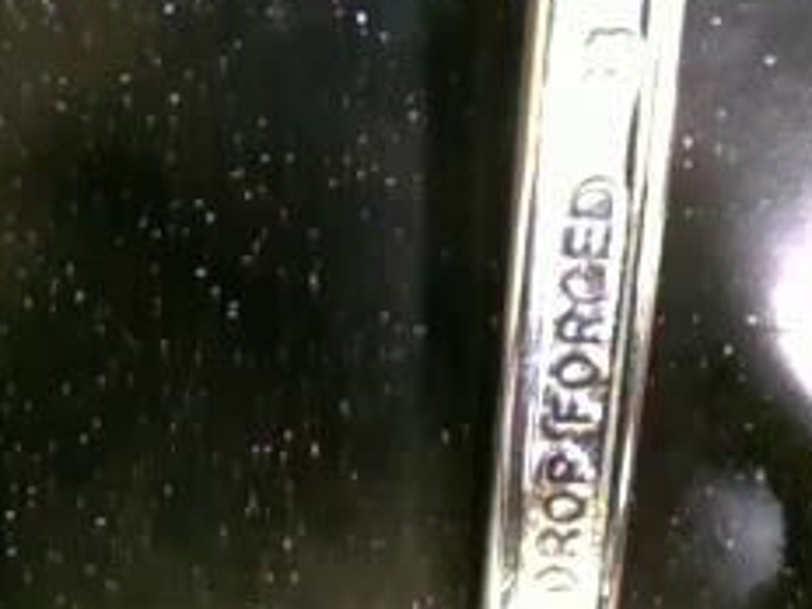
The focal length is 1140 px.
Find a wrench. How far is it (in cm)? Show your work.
Pixel: (579, 313)
Edge pixels: (514, 235), (660, 246)
Span in pixels = √((660 - 514)² + (246 - 235)²) = 146 px
True span ≈ 1.3 cm
Depth = focal length · true span / span in pixels = 1140 · 1.3 / 146 = 10.2 cm
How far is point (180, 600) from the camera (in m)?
0.105
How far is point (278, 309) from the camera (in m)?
0.100
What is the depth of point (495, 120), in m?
0.097
